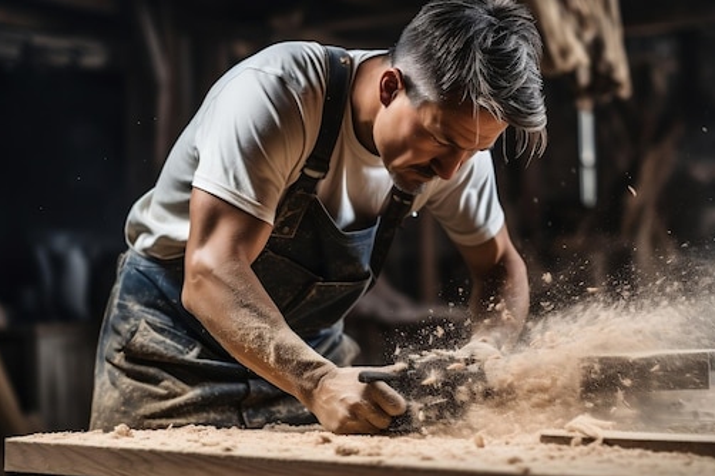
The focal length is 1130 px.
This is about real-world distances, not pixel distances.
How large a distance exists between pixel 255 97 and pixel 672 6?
5759 mm

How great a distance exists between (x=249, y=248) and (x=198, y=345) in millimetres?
510

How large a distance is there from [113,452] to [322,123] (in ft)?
3.62

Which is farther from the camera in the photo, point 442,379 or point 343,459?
point 442,379

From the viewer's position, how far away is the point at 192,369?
10.4ft

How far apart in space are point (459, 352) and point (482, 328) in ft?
2.40

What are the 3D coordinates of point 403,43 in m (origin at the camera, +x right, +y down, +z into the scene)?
(0.12, -0.51, 2.98)

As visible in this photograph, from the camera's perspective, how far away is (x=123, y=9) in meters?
7.72

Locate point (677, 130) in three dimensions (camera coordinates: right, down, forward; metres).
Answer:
(2.52, -0.85, 8.81)

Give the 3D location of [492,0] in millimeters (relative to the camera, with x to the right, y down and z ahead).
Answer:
(360, -634, 3006)

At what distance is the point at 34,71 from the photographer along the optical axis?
825 cm

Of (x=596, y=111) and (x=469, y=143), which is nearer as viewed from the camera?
(x=469, y=143)

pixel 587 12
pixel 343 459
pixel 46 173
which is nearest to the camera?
pixel 343 459

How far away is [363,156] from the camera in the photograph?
3.15m

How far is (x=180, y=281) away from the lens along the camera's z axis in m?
3.22

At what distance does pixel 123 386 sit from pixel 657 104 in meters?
6.71

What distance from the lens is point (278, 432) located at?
2.68m

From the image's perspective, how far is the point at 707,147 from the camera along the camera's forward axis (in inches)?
350

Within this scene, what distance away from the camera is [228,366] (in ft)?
10.5

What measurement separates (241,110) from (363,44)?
20.3 feet

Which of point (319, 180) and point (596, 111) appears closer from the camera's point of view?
point (319, 180)

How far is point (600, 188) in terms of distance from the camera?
30.1 ft

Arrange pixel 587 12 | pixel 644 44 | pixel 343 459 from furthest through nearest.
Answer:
pixel 644 44 > pixel 587 12 > pixel 343 459
